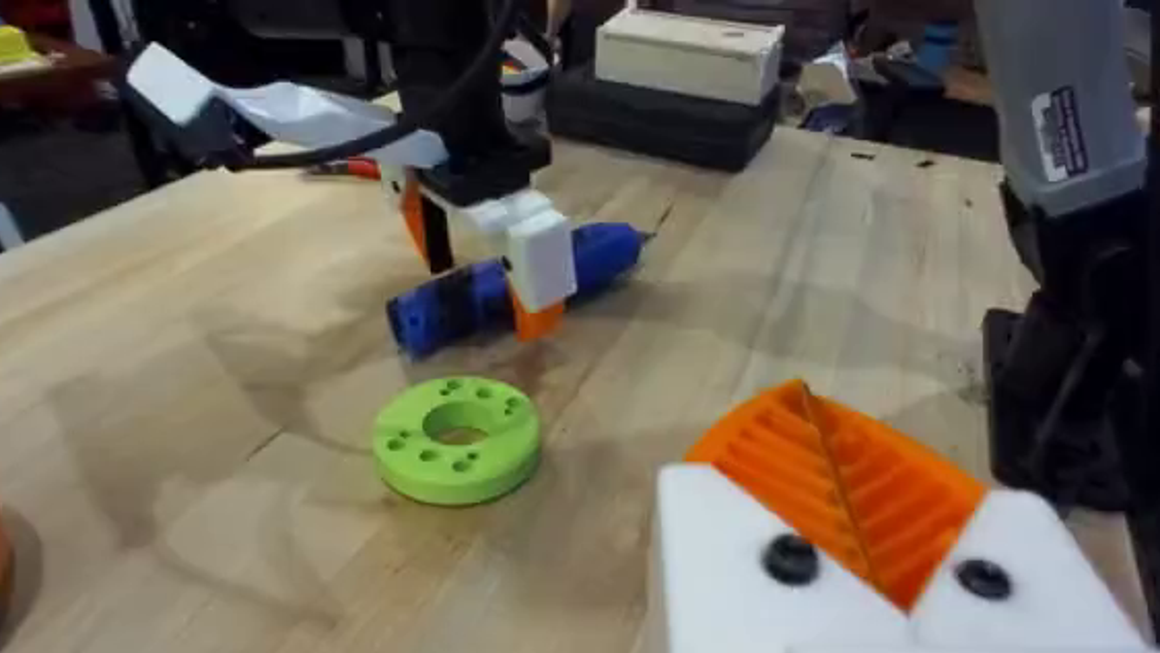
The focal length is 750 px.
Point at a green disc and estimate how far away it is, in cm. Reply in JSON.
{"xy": [456, 439], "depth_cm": 41.6}
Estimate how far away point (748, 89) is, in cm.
77.9
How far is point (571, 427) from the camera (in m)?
0.44
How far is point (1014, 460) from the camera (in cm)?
42.6
